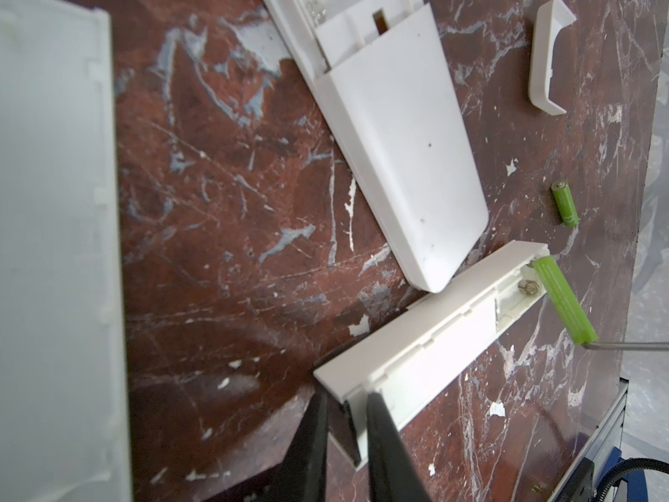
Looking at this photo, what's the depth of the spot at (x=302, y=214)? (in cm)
9.8cm.

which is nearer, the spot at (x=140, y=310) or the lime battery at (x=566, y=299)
the spot at (x=140, y=310)

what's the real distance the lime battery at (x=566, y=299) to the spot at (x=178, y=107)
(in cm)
Around 18.8cm, point to point.

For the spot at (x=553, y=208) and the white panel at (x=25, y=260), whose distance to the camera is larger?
The spot at (x=553, y=208) is further away.

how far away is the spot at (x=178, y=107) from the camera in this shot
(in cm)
Roughly 7.5cm.

